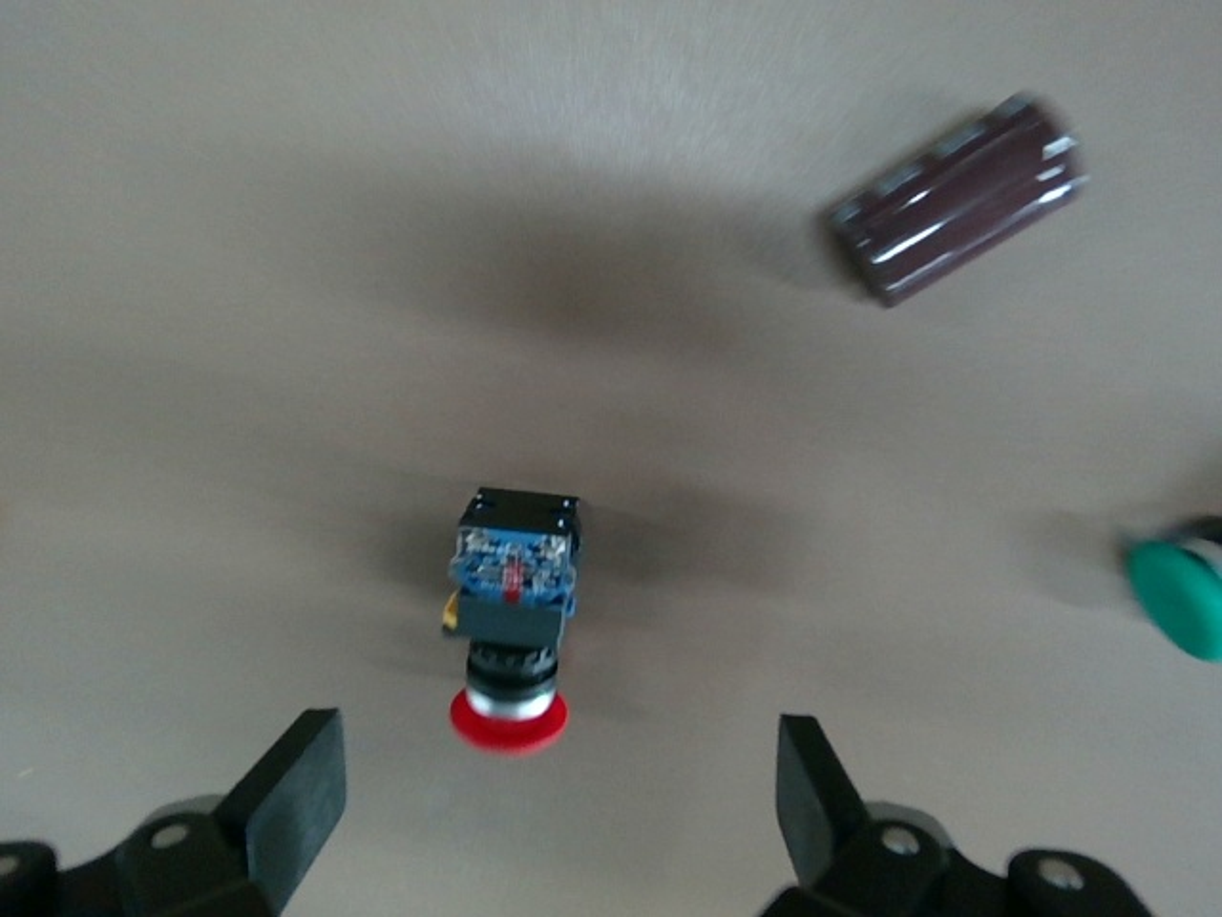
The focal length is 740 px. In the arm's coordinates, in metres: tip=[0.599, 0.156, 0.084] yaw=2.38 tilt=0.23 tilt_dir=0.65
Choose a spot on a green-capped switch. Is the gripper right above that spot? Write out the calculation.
Green-capped switch: at (1175, 595)
Where the gripper would land: (590, 554)
Error right in the picture ≈ 0.177 m
Error up in the picture ≈ -0.002 m
Picture right, in the arm's axes = (cos(yaw), sin(yaw)) = (cos(2.38), sin(2.38)) = (-0.724, 0.690)
Picture up, in the arm's axes = (-sin(yaw), cos(yaw)) = (-0.690, -0.724)
Move = error right · picture right + error up · picture up = 0.177 · (-0.724, 0.690) + (-0.002) · (-0.690, -0.724) = (-0.127, 0.124) m
New position = tip + move = (0.599, 0.156) + (-0.127, 0.124) = (0.472, 0.280) m
Distance to move = √((-0.127)² + 0.124²) = 0.177 m
Lined up (within 0.02 m)? 0.177 ≥ 0.02, so no
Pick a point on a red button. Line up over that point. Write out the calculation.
Red button: at (512, 612)
Where the gripper would land: (590, 554)
Error right in the picture ≈ -0.022 m
Error up in the picture ≈ -0.006 m
Picture right, in the arm's axes = (cos(yaw), sin(yaw)) = (cos(2.38), sin(2.38)) = (-0.724, 0.690)
Picture up, in the arm's axes = (-sin(yaw), cos(yaw)) = (-0.690, -0.724)
Move = error right · picture right + error up · picture up = -0.022 · (-0.724, 0.690) + (-0.006) · (-0.690, -0.724) = (0.020, -0.011) m
New position = tip + move = (0.599, 0.156) + (0.020, -0.011) = (0.619, 0.145) m
Distance to move = √(0.020² + (-0.011)²) = 0.023 m
Lined up already (within 0.02 m)? 0.023 ≥ 0.02, so no
